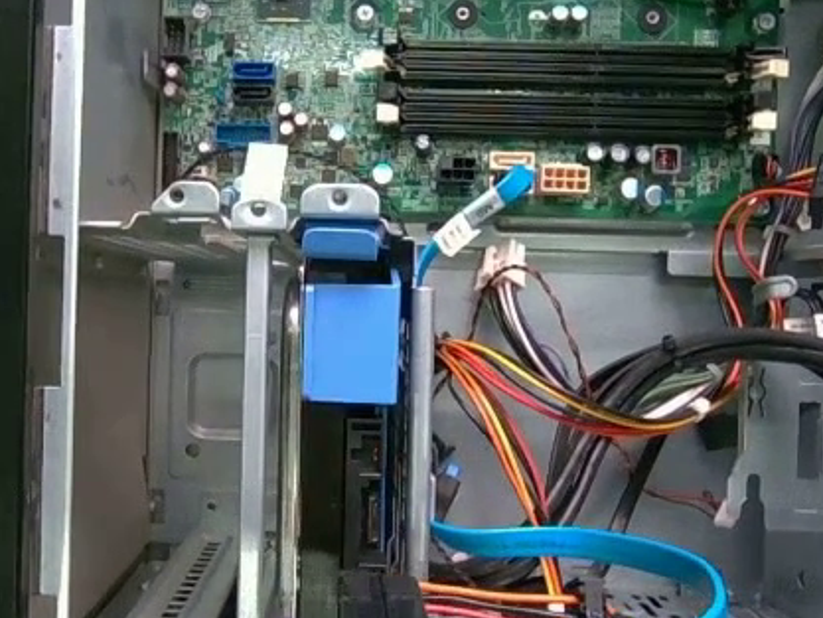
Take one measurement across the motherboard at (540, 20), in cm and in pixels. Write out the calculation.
Physical span ≈ 24.0 cm
Opposite edges: (164, 20), (778, 20)
Apparent span = 778 - 164 = 614 px
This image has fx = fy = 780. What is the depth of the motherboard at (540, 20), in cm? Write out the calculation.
Distance from the camera = focal length × physical span / apparent span = 780 × 24.0 / 614 = 30.5 cm
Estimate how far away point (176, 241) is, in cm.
21.7
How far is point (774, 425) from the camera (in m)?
0.263
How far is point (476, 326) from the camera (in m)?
0.318
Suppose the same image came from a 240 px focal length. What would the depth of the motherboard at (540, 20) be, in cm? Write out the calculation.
Distance from the camera = focal length × physical span / apparent span = 240 × 24.0 / 614 = 9.4 cm
